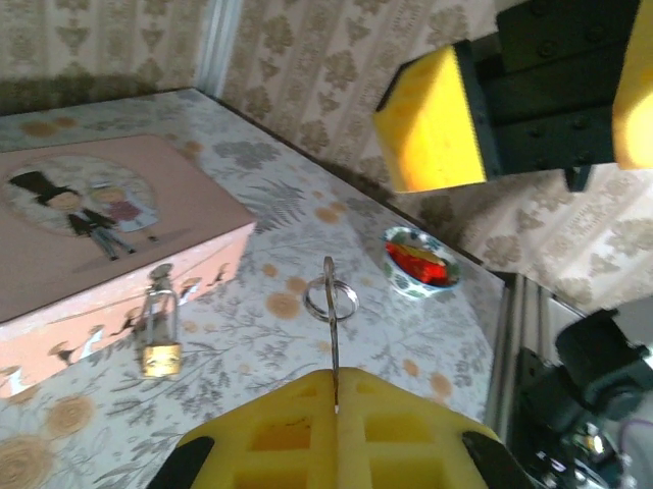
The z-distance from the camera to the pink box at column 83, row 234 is thirty-one centimetres.
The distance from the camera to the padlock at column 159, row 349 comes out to thirty-three centimetres.
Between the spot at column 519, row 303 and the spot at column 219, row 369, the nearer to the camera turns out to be the spot at column 219, row 369.
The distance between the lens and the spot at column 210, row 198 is forty-one centimetres.
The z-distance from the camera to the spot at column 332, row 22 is sixty-nine centimetres.
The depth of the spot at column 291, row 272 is fifty centimetres.
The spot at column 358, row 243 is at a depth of sixty centimetres.
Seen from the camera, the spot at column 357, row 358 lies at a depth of forty-four centimetres.
